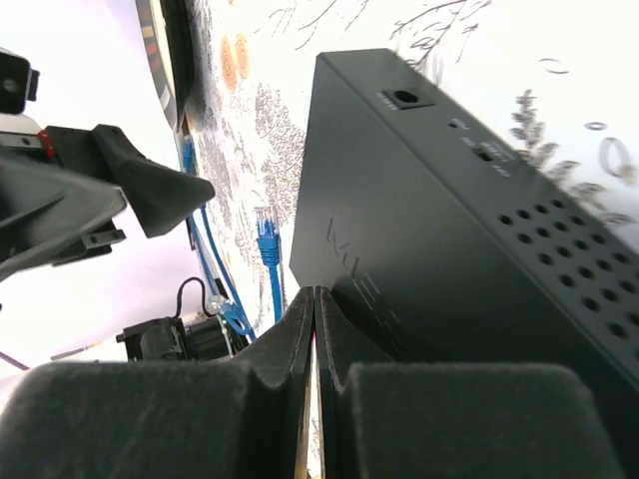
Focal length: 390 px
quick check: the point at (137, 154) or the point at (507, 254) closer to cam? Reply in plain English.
The point at (507, 254) is closer.
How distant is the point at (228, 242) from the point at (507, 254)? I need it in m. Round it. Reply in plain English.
approx 0.41 m
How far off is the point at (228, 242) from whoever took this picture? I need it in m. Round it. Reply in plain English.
Roughly 0.45 m.
